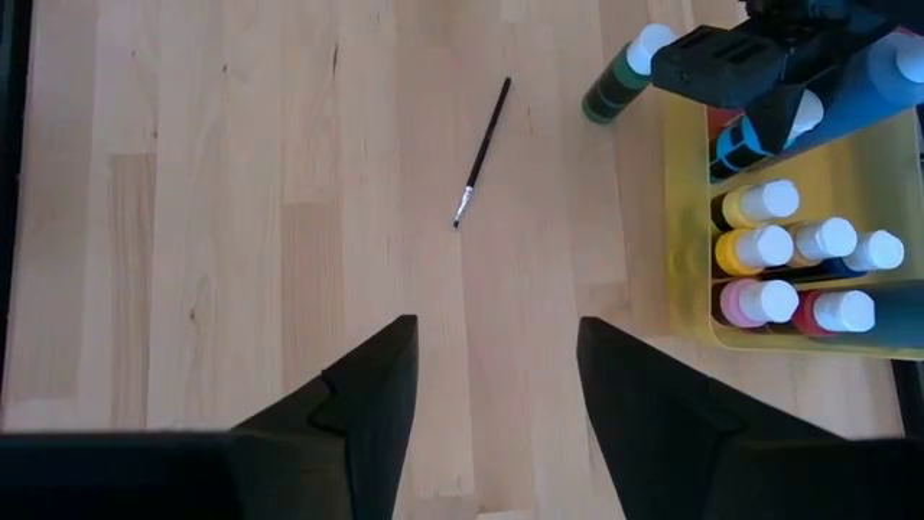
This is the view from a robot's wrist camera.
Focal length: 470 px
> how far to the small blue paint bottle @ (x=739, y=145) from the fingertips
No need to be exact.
about 33 cm
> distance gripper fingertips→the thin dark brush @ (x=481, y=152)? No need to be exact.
about 30 cm
